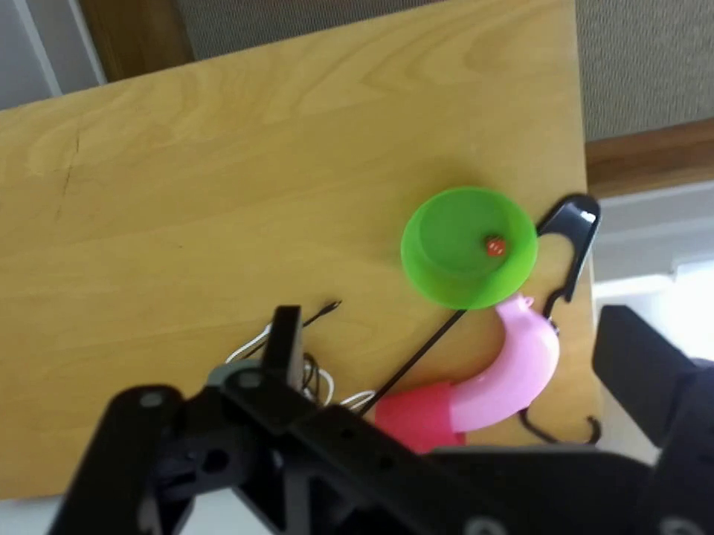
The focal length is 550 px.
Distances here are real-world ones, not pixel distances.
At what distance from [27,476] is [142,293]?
35.8cm

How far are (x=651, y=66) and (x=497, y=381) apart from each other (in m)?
1.013

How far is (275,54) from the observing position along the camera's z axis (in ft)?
1.581

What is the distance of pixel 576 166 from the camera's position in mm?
506

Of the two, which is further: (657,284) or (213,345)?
(657,284)

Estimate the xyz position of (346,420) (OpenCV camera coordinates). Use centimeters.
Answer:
(-0.2, 2.6, 9.4)

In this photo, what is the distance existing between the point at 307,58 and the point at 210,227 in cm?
19.2

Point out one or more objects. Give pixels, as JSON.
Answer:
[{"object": "black cord", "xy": [417, 356]}]

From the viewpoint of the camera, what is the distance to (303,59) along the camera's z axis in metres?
0.482

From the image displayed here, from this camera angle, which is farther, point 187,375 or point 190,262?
point 187,375

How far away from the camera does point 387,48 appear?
47.4cm

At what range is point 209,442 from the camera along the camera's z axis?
11.1cm

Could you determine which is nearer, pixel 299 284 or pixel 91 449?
pixel 91 449

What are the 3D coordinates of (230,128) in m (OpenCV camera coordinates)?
(-0.119, -0.130, 0.510)

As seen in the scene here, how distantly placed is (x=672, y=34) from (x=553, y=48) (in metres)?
0.955

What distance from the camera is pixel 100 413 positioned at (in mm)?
669

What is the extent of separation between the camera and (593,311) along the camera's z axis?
22.27 inches

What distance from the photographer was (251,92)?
49.6 cm
